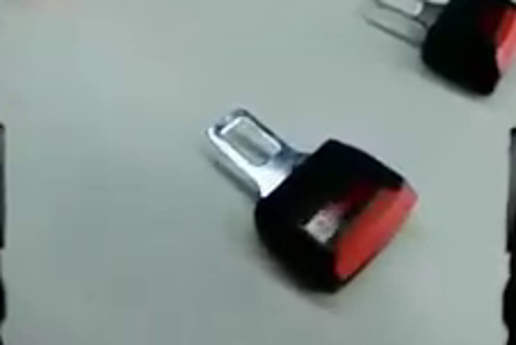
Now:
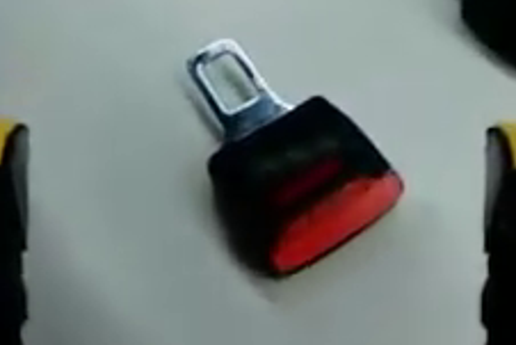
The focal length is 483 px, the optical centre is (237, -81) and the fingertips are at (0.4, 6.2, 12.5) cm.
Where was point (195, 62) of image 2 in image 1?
[214, 130]
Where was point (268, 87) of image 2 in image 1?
[285, 141]
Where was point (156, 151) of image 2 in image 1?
[192, 207]
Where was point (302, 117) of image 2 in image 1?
[324, 157]
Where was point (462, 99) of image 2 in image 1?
[439, 126]
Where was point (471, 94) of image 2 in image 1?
[445, 121]
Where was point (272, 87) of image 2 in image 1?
[288, 140]
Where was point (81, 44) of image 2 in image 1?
[97, 129]
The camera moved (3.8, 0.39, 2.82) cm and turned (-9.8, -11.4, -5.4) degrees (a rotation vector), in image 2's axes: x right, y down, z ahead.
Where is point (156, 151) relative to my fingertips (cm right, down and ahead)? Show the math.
In image 1: (192, 207)
Lens distortion: large, but it mostly cancels out here
With the camera's turn undone = (192, 207) rotated by (9.8, 11.4, 5.4) degrees = (267, 103)
Shift in x = 267 - 156 = 111 px
Pixels from centre = 267 - 237 = 30 px
Depth = (focal length * move right - pixels from centre * move ahead) / shift = (483 * 3.8 - 30 * 2.82) / 111 = (1835.4 - 84.6) / 111 = 1750.8 / 111 = 15.8 cm
Right of the camera ≈ -2.9 cm
Down from the camera ≈ 8.3 cm
From the fingertips = (right, down, depth) - fingertips = (-2.9, 8.3, 15.8) - (0.4, 6.2, 12.5) = (-3.3, 2.1, 3.3) cm
Is that point where the fingertips would close? no
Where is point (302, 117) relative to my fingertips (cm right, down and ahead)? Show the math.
In image 1: (324, 157)
Lens distortion: large, but it mostly cancels out here
With the camera's turn undone = (324, 157) rotated by (9.8, 11.4, 5.4) degrees = (399, 82)
Shift in x = 399 - 302 = 97 px
Pixels from centre = 399 - 237 = 162 px
Depth = (focal length * move right - pixels from centre * move ahead) / shift = (483 * 3.8 - 162 * 2.82) / 97 = (1835.4 - 456.84) / 97 = 1378.56 / 97 = 14.2 cm
Right of the camera ≈ 2.1 cm
Down from the camera ≈ 6.2 cm
From the fingertips = (right, down, depth) - fingertips = (2.1, 6.2, 14.2) - (0.4, 6.2, 12.5) = (1.7, 0.0, 1.7) cm
Is that point where the fingertips would close? no
